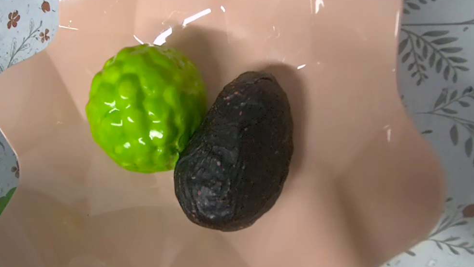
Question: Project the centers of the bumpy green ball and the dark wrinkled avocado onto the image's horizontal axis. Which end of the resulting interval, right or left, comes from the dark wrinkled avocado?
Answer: Right.

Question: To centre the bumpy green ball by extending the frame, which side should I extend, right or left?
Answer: Left.

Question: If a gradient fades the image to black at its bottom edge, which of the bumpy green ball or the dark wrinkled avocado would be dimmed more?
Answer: The dark wrinkled avocado.

